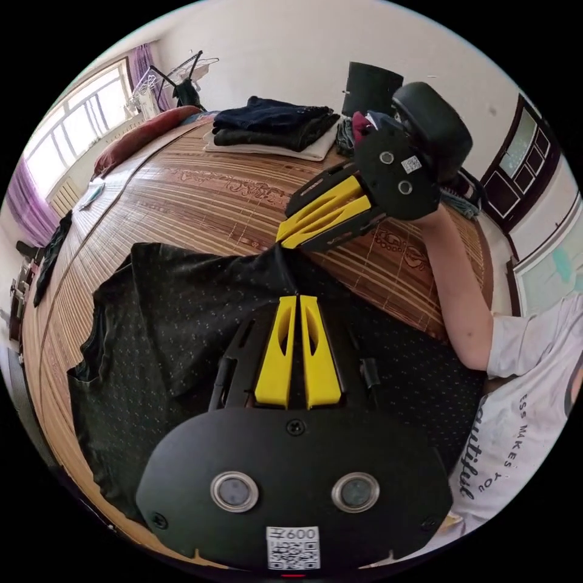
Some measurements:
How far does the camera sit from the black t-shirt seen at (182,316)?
22.6 cm from the camera.
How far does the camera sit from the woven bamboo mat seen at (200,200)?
30.6 cm from the camera.
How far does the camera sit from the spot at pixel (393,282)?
26.6 cm from the camera.
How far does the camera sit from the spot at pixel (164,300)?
23.4 cm from the camera.
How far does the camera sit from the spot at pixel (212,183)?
31.1 cm from the camera.
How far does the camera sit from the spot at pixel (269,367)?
7.3 cm from the camera.
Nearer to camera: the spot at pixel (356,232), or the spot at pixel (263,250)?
Pretty sure it's the spot at pixel (356,232).
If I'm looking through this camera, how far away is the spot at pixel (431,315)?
It's about 25.9 cm away.
